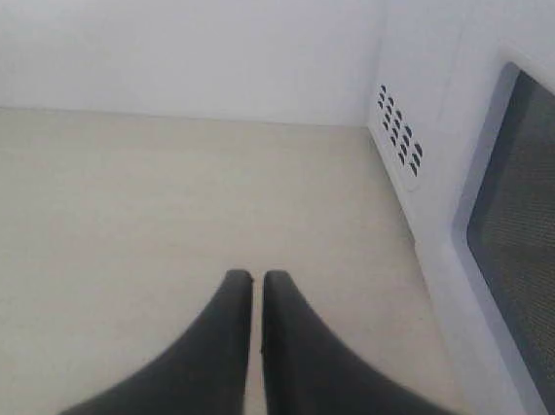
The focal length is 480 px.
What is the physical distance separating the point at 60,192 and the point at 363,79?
400mm

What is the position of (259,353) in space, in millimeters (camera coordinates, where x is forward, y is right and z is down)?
(106, -4, 32)

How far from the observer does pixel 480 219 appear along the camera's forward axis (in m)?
0.329

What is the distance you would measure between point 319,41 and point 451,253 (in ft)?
1.185

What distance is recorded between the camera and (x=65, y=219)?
459 mm

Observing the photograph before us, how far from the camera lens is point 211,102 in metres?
0.656

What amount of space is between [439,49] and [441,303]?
208mm

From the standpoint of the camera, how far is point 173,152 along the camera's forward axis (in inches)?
23.14

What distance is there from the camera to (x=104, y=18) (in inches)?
23.24

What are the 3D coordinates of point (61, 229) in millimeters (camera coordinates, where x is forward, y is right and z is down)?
(445, -201, 21)

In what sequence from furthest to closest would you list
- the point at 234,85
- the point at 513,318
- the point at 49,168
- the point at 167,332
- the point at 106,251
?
1. the point at 234,85
2. the point at 49,168
3. the point at 106,251
4. the point at 167,332
5. the point at 513,318

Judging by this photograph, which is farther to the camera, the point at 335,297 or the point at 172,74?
the point at 172,74

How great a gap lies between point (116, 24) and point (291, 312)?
59.6 cm

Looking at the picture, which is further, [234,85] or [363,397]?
[234,85]

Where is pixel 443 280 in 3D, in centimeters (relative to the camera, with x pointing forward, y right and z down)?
(36.5, 12.4, 5.4)

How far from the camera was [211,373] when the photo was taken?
69 mm

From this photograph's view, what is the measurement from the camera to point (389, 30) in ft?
1.868

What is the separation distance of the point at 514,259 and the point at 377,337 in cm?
11.8

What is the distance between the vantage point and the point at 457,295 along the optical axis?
330mm

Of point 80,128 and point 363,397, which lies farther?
point 80,128

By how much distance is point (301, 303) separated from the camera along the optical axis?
0.097m

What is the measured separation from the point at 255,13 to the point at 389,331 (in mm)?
416

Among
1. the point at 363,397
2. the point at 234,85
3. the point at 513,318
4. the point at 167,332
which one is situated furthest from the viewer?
the point at 234,85
